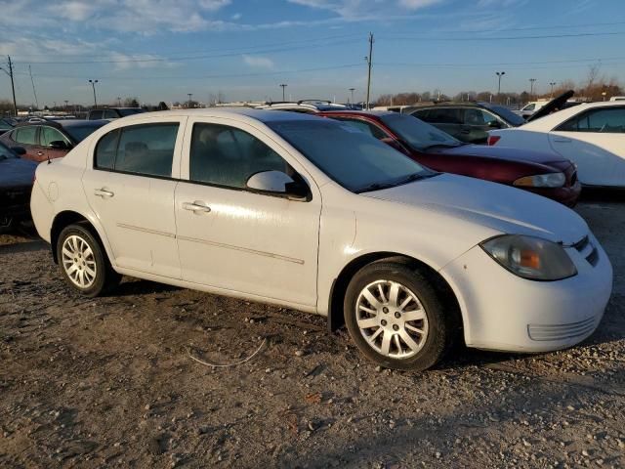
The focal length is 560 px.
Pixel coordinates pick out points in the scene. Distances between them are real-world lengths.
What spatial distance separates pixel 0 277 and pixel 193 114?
2828mm

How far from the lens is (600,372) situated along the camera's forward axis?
3400mm

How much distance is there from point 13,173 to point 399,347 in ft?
19.6

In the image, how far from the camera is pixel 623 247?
613 centimetres

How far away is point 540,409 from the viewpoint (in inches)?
119

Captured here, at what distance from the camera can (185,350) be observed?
152 inches

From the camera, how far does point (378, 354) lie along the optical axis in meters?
3.52

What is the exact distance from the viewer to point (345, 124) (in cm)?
487

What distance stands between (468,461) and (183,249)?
2.54 metres

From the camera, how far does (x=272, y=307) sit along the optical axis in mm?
4602

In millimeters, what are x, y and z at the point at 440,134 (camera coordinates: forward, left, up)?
(7609, -1730, 1349)

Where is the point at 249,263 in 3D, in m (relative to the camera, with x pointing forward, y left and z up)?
(3.94, 0.44, -0.20)

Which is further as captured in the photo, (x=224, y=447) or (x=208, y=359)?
(x=208, y=359)

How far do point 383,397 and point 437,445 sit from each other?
51cm

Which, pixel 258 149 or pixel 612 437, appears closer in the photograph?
pixel 612 437

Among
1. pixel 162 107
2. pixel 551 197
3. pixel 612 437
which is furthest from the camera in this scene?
pixel 162 107

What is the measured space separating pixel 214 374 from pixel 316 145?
1.77m

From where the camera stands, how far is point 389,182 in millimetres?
4043

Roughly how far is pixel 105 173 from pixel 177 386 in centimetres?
220

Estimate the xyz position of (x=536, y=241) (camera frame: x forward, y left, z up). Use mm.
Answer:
(3256, -1292, -42)

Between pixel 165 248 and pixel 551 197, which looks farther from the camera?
pixel 551 197

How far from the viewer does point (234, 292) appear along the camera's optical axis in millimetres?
4090

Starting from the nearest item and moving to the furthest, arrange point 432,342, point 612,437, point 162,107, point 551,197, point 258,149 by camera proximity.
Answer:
point 612,437 < point 432,342 < point 258,149 < point 551,197 < point 162,107
